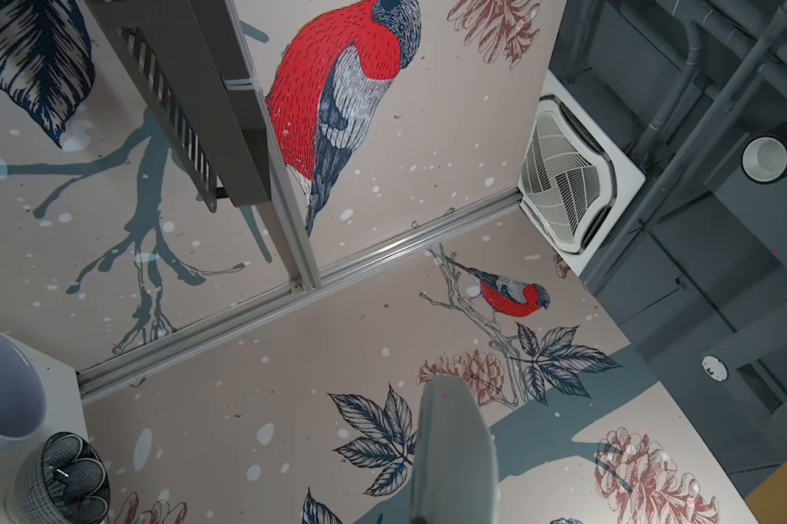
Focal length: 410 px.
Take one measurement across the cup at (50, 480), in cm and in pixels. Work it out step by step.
Physical span ≈ 10.9 cm
Opposite edges: (18, 472), (109, 495)
Span in pixels = √((109 − 18)² + (495 − 472)²) = 94 px
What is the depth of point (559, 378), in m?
0.81
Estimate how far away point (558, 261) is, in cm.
94.6
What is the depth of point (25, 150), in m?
0.44
